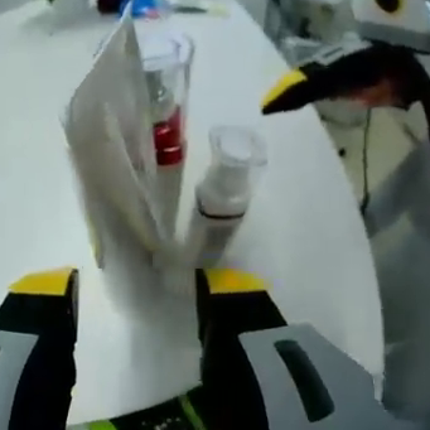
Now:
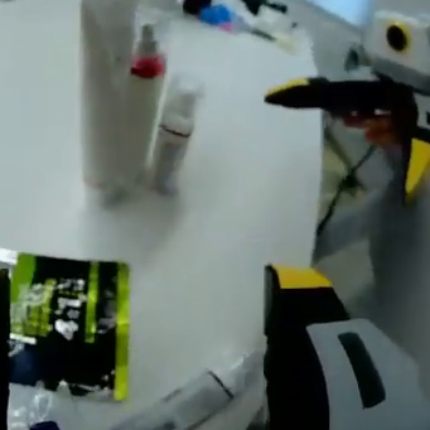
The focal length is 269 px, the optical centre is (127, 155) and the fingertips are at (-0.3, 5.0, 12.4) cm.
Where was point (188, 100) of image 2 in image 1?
[239, 172]
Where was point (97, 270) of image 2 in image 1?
[188, 401]
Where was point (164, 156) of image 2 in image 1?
[209, 243]
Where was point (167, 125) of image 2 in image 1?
[210, 210]
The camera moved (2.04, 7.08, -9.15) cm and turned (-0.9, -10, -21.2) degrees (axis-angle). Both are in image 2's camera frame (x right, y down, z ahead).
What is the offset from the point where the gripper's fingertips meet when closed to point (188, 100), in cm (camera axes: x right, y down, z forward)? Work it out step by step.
Match in image 1: (239, 172)
Lens distortion: small
Without the rotation = (239, 172) rotated by (0.9, 10, 21.2) degrees = (283, 221)
Disparity in y = 221 - 100 = 121 px
Pixels from centre = 221 - 155 = 66 px
Depth = (focal length * move down - pixels from centre * move ahead) / disparity = (269 * 7.08 - 66 * (-9.15)) / 121 = (1904.52 - (-603.9)) / 121 = 2508.42 / 121 = 20.7 cm
Right of the camera ≈ 4.8 cm
Down from the camera ≈ -4.4 cm
Offset = (right, down, depth) - fingertips = (4.8, -4.4, 20.7) - (-0.3, 5.0, 12.4) = (5.1, -9.4, 8.3) cm
If I closed now, would that point be between the fingertips? no
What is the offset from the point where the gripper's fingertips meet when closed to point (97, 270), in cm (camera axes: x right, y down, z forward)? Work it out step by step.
Match in image 1: (188, 401)
Lens distortion: too large to triangulate
Estimated depth ≈ 20.7 cm
Right of the camera ≈ -2.5 cm
Down from the camera ≈ 9.5 cm
Offset = (right, down, depth) - fingertips = (-2.5, 9.5, 20.7) - (-0.3, 5.0, 12.4) = (-2.2, 4.5, 8.3) cm
If I closed now, would that point be between the fingertips? no
